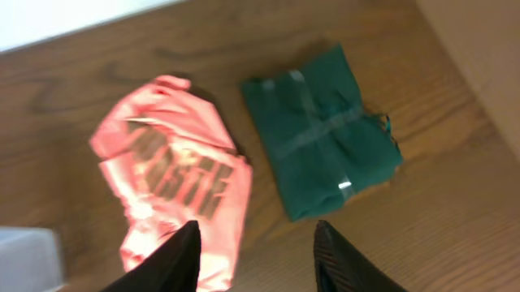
If you stood in front of the camera facing into its lens, which hand would be on the side of the pink garment near (x=177, y=174): left or right?
A: left
B: right
B
If you cut the photo in half but wanted to keep the pink garment near (x=177, y=174), which half would you throw away, right or left?
A: left
B: right
B
